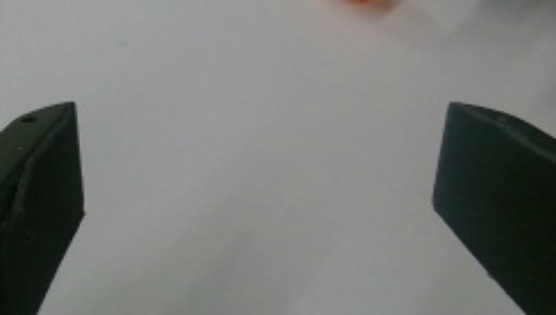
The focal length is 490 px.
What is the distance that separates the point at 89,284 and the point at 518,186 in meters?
0.129

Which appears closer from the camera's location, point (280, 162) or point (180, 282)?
point (180, 282)

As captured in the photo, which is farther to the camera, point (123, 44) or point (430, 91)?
point (430, 91)

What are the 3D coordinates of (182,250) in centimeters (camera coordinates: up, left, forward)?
(-3.3, 3.4, 17.2)

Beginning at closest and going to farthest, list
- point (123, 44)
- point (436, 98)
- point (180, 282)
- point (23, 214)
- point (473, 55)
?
point (23, 214)
point (180, 282)
point (123, 44)
point (436, 98)
point (473, 55)

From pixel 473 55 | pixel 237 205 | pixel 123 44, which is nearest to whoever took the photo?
pixel 237 205

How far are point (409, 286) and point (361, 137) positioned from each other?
0.067m

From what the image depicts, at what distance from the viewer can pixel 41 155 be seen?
0.077m

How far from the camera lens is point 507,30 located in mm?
300

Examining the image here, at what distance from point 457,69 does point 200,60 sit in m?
0.134

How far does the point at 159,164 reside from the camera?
0.625 ft

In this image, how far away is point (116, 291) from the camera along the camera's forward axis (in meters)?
0.159

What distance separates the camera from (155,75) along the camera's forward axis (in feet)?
0.713

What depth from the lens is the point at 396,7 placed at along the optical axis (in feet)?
0.954

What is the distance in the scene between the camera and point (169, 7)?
248 millimetres

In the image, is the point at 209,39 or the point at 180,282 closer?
the point at 180,282

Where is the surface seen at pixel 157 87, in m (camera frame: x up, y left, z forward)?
(0.031, 0.054, 0.214)

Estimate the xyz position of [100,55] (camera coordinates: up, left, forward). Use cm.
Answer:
(4.7, 8.2, 21.7)

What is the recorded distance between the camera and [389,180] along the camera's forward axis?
213 millimetres

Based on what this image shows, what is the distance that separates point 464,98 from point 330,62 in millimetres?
67

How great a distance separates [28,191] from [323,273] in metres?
0.126

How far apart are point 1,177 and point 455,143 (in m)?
0.082

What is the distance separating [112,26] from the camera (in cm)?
23.1
